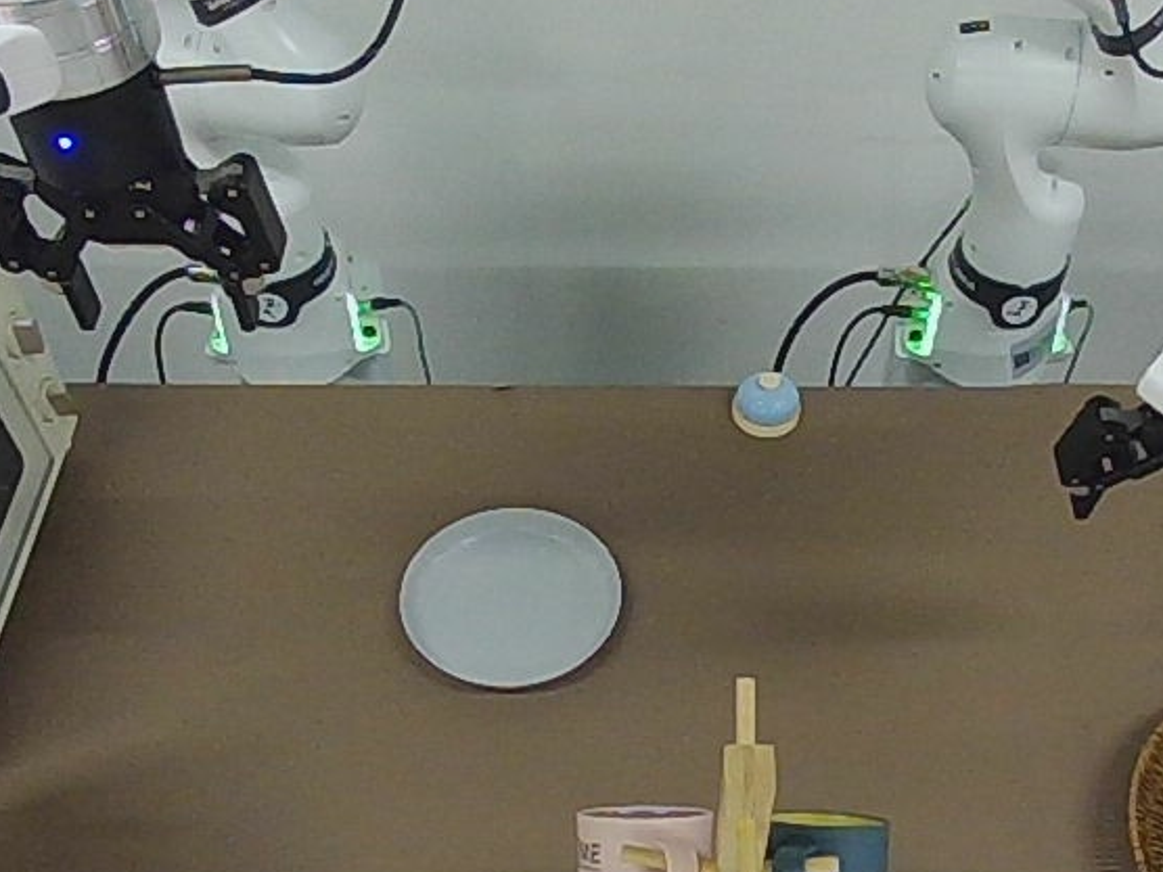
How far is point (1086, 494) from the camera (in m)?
0.829
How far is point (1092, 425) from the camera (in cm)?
77.2
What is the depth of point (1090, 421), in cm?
77.5
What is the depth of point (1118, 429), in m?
0.769
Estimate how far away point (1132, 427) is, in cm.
77.0
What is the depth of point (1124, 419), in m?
0.767
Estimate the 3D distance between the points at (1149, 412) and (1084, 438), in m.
0.040
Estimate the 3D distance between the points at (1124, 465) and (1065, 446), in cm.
3.7
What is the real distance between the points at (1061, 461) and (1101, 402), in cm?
5.2
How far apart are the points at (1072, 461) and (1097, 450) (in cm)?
3.2
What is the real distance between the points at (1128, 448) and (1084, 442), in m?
0.041
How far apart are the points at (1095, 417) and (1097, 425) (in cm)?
0.5
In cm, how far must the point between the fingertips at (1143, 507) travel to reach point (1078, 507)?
5.2
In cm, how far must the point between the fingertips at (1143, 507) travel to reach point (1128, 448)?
7.0
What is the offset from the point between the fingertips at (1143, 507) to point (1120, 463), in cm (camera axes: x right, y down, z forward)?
-3.8, -2.2, -6.2
